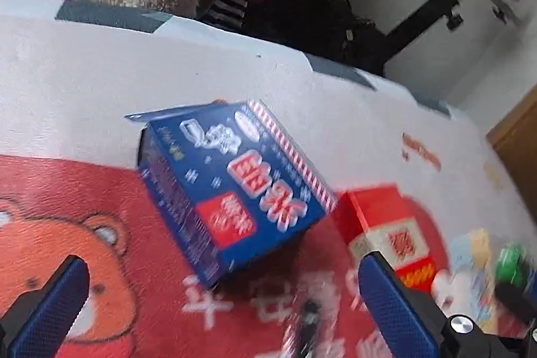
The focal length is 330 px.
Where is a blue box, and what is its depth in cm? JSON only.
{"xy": [234, 189], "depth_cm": 15.7}
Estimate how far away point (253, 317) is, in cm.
16.1
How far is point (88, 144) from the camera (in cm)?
19.0
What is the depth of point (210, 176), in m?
0.156
